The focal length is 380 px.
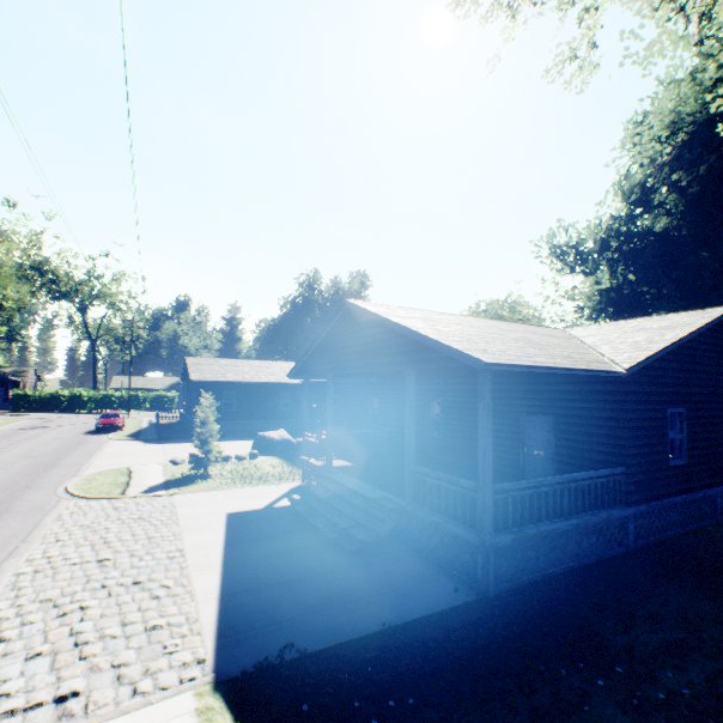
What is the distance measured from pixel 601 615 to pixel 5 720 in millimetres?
8827

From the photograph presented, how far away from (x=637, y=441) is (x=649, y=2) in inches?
382

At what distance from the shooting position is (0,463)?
18.3 meters

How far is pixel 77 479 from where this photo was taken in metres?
15.3

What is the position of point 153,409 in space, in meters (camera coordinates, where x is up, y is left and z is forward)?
(-7.73, 32.75, 59.52)

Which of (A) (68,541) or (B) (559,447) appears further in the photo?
(B) (559,447)

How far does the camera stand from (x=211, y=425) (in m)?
17.4

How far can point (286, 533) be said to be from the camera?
10383mm

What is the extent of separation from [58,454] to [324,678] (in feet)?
75.7

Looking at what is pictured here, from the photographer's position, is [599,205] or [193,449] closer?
[193,449]

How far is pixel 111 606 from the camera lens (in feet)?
21.7

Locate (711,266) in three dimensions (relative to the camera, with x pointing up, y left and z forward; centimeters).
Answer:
(533, -1973, 2214)

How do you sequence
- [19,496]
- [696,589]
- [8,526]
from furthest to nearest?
[19,496] → [8,526] → [696,589]

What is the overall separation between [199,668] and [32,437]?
3139 centimetres

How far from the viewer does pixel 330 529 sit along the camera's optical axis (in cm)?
992

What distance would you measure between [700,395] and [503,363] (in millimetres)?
9437

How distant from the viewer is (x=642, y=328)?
41.8ft

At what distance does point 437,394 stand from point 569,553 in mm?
7894

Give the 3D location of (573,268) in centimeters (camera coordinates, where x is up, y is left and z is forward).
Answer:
(646, -1487, 2730)

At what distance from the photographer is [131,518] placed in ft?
36.2

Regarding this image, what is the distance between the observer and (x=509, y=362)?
728 centimetres

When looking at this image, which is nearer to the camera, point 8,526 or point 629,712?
point 629,712

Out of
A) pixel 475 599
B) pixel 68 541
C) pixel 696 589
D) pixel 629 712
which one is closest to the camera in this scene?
pixel 629 712
